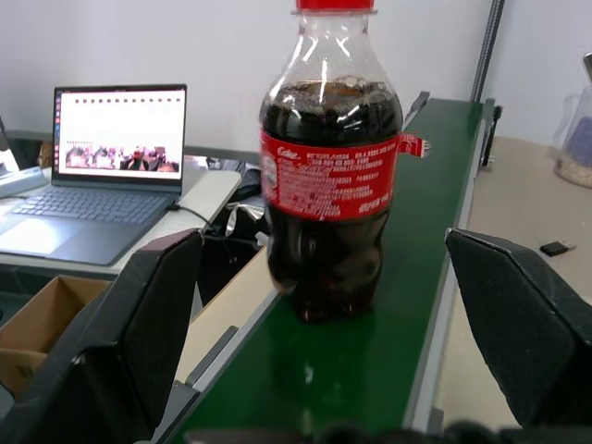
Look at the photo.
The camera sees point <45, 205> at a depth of 77.9 centimetres.
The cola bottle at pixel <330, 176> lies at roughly 15.7 centimetres from the camera.
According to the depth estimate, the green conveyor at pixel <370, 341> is 17.2 centimetres from the camera.
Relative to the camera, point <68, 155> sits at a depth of 86.1 centimetres.
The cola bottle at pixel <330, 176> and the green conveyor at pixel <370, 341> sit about 8.1 centimetres from each other.
